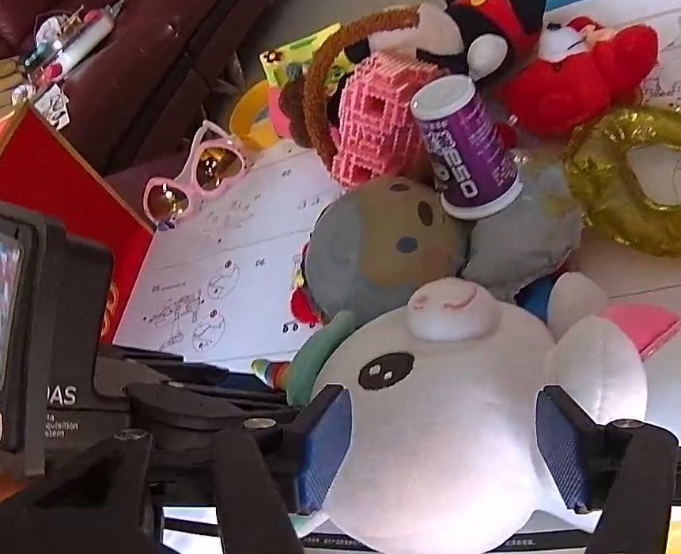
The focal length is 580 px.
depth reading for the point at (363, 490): 18.9 cm
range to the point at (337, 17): 187.2 cm
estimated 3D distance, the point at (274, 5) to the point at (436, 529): 234.0 cm
